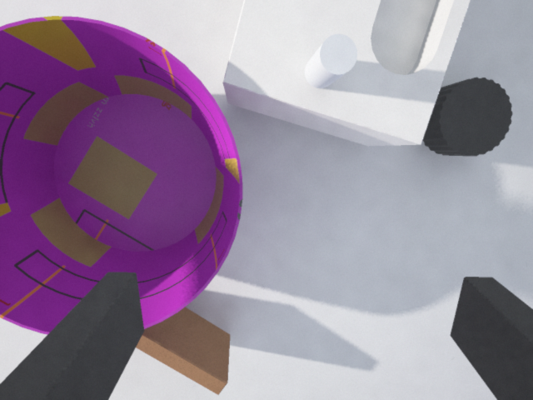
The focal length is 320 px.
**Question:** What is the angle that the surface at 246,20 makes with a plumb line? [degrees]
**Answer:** 90°

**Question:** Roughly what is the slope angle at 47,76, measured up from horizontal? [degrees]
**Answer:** 77°

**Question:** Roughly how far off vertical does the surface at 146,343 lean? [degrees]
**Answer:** 89°

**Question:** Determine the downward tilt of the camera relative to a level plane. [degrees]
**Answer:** 80°

